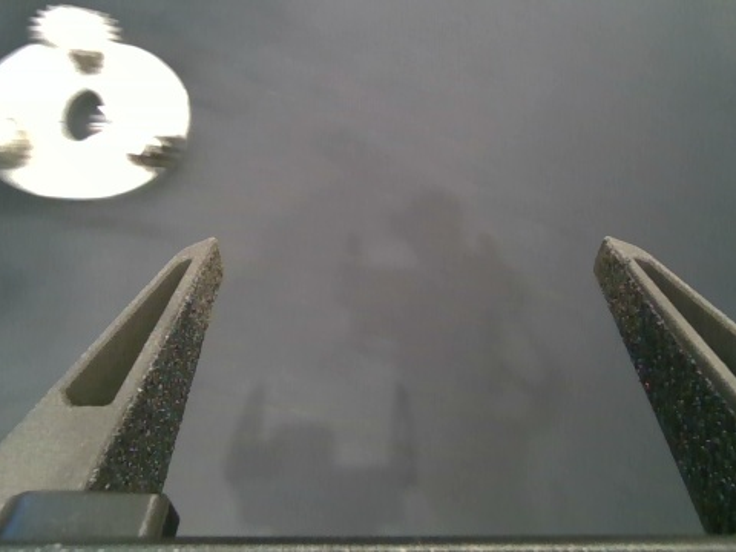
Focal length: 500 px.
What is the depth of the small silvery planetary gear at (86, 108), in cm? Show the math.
Physical size ≈ 14.4 cm
Opposite edges: (19, 187), (139, 48)
Size in the image = √((139 - 19)² + (187 - 48)²) = 184 px
Depth = focal length × physical size / size in the image = 500 × 14.4 / 184 = 39.1 cm
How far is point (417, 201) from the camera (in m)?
0.405
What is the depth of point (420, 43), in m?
0.443
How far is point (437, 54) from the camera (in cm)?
44.2
